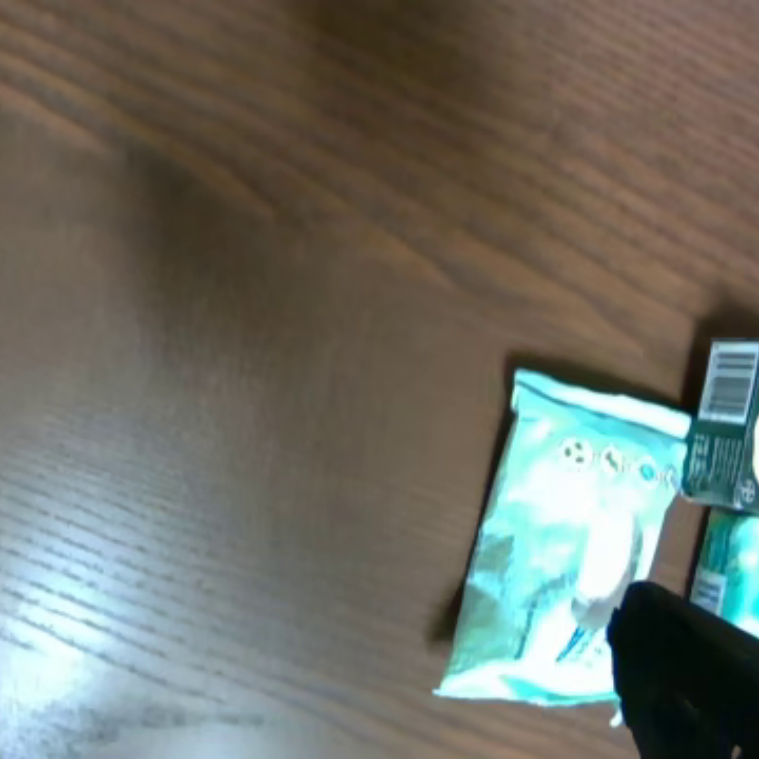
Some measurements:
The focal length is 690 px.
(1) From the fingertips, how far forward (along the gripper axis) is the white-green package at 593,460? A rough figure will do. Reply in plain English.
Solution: To be level with the white-green package at 593,460, the gripper must still advance 14 cm.
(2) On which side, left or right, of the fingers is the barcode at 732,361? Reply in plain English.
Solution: In the photo, the barcode at 732,361 is found to the right of the gripper.
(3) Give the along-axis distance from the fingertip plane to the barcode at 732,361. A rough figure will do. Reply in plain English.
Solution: For the fingertips to be even with the barcode at 732,361, the arm must advance 17 cm.
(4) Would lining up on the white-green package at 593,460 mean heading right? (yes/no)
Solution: yes
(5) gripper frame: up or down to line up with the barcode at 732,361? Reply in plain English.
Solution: To aim directly at the barcode at 732,361, the end effector must shift, in its own frame, down.
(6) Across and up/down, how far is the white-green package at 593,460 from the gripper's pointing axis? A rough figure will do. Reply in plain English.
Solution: The in-plane displacement from the gripper axis to the white-green package at 593,460 amounts to 11 cm to the right and 6 cm down.
